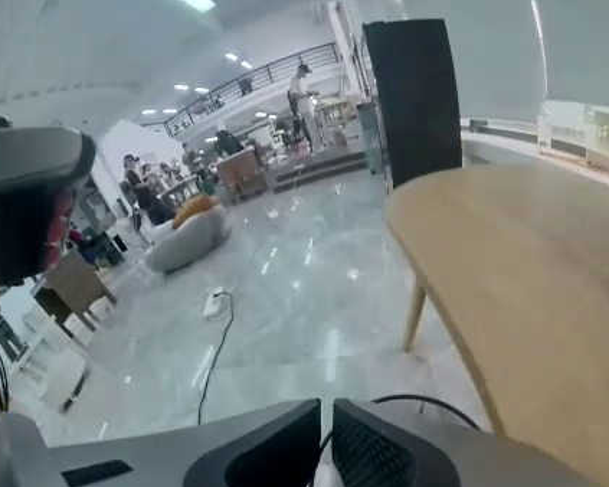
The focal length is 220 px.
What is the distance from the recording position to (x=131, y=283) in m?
2.43

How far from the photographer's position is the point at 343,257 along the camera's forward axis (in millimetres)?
1142

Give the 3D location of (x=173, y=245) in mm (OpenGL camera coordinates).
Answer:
(-1175, 16, -1843)

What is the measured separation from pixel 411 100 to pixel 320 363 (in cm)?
126.1

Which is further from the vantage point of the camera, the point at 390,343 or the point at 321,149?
the point at 321,149

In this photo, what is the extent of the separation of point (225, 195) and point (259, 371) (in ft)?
12.92

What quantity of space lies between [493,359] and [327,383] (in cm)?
57.2

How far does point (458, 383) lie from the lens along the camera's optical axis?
39.4 cm

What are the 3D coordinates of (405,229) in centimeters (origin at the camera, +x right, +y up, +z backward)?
(12.4, 2.0, -25.4)

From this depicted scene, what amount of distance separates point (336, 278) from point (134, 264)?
3.96 m

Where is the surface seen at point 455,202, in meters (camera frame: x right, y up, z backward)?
(0.222, 0.070, -0.282)

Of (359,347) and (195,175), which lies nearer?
(359,347)

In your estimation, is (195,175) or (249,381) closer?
(249,381)

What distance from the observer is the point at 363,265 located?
1007mm

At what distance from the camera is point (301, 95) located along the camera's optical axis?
12.824 feet

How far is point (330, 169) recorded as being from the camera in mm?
3393

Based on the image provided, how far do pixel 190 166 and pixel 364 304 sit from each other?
5.26 m

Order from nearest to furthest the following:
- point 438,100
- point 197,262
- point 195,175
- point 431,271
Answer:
point 431,271, point 438,100, point 197,262, point 195,175

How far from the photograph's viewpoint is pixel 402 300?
0.73m

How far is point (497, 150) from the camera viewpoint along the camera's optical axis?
876 millimetres

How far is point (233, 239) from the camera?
2120 mm

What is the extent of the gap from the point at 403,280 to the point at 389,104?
0.88m

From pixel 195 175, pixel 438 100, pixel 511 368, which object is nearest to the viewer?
pixel 511 368
